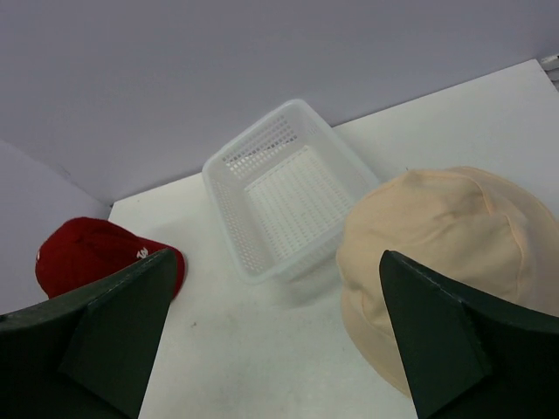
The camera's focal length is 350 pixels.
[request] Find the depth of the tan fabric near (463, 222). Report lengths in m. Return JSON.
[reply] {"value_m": 0.271}
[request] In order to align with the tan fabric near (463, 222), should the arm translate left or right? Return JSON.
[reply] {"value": "right"}
